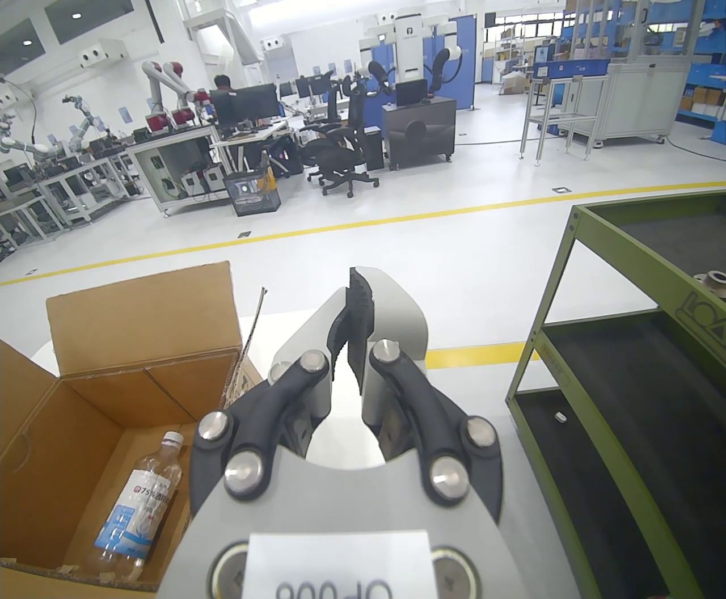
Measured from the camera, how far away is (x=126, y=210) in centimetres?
404.5

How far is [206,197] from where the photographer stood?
3232 mm

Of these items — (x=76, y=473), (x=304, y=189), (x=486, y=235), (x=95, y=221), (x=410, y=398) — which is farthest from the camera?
(x=95, y=221)

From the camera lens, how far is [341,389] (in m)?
0.471

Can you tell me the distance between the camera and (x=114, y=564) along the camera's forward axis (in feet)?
0.890

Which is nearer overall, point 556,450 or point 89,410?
point 89,410

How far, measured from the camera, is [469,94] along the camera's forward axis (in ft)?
15.121

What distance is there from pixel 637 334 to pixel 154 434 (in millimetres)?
1072

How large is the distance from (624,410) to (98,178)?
5.951 metres

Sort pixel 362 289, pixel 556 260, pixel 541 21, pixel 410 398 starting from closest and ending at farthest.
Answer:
1. pixel 410 398
2. pixel 362 289
3. pixel 556 260
4. pixel 541 21

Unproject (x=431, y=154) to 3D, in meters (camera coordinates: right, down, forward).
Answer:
(0.915, -1.531, 3.032)

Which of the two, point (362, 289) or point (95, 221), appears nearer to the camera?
point (362, 289)

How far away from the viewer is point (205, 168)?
10.540 ft

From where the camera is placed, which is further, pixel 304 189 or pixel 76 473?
pixel 304 189

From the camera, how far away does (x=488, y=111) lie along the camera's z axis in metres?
4.744

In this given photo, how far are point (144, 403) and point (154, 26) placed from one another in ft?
21.713

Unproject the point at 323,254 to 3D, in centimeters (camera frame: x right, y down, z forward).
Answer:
(-21.6, -25.7, 204.4)

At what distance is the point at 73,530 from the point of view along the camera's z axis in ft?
1.127

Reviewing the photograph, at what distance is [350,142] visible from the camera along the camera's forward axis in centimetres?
270.8

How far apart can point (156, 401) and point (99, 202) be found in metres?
5.270

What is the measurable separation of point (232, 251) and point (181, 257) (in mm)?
528

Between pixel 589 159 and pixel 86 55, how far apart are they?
7572 mm

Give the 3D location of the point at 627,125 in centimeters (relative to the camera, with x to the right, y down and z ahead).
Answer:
(301.2, -177.5, 262.0)
